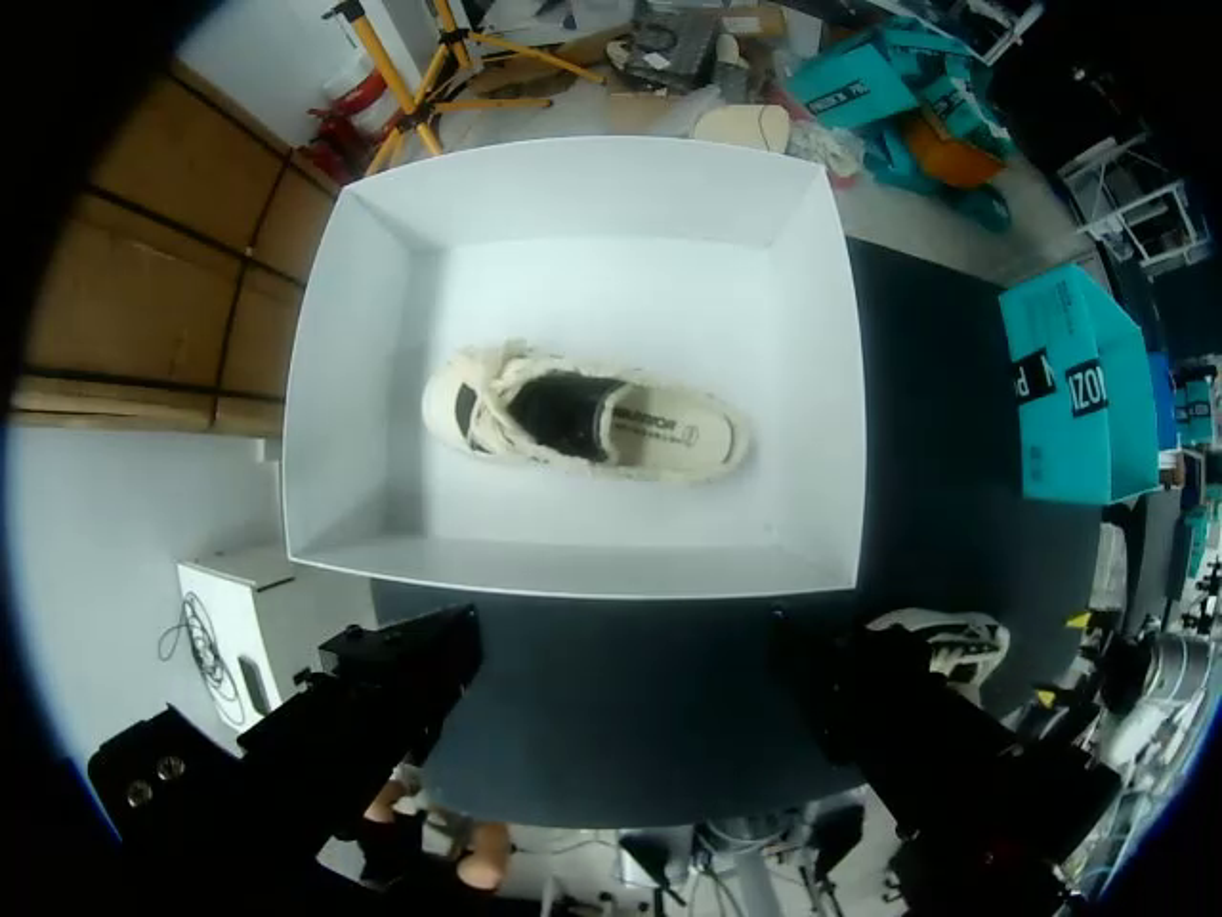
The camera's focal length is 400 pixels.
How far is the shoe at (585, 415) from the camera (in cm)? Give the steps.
Actual size: about 7.4 cm
Opposite edges: (574, 468), (597, 367)
Apparent size = sqrt((597 - 574)^2 + (468 - 367)^2) = 104 px
Depth = focal length * actual size / apparent size = 400 * 7.4 / 104 = 28.5 cm
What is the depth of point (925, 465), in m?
0.34
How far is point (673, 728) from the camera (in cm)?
34.8
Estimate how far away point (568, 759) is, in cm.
35.0
